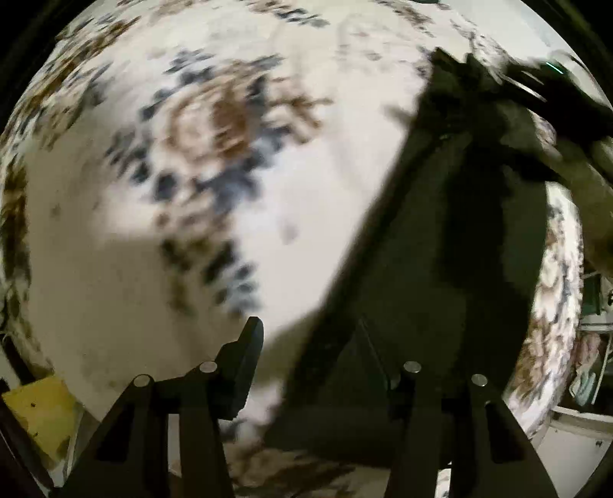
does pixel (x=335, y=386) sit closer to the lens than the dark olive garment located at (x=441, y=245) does yep
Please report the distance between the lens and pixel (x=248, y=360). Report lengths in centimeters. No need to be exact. In this image, the depth of pixel (x=248, y=360) is roughly 8 cm.
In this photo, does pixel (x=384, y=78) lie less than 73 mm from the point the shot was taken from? nope
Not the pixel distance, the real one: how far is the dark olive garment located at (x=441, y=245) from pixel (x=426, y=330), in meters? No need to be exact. The dark olive garment located at (x=441, y=245) and pixel (x=426, y=330) sit about 0.06 m from each other.
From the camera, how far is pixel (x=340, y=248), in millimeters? The camera is separated from pixel (x=340, y=248) by 138 mm.
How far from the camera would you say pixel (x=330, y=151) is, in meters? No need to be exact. Pixel (x=330, y=151) appears at a camera distance of 0.14 m.
